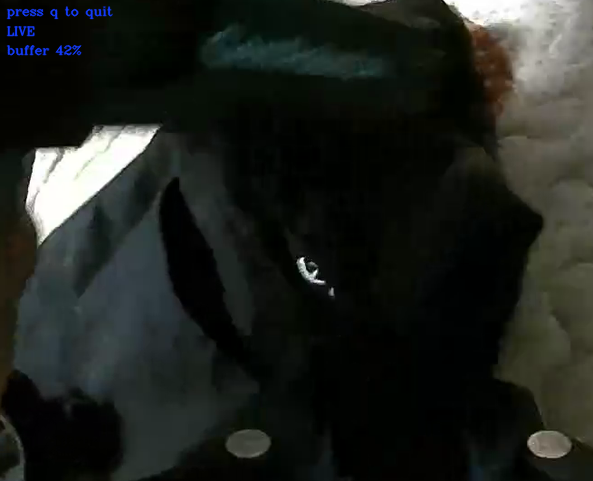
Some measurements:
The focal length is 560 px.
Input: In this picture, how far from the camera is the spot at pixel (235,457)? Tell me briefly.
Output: 3.2in, roughly.
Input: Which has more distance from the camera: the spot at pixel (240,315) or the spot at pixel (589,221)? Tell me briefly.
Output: The spot at pixel (240,315), I'd say.
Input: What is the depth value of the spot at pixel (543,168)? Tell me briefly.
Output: 5.1in.
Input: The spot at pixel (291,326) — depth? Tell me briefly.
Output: Its depth is about 5.0in.
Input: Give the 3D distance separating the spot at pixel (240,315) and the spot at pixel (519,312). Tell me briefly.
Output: Close to 2.7in.
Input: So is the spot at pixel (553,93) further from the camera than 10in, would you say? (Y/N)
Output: N
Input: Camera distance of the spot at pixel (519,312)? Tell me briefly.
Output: Somewhere near 4.8in.
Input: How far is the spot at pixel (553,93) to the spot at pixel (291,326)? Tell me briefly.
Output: Just about 3.6in.
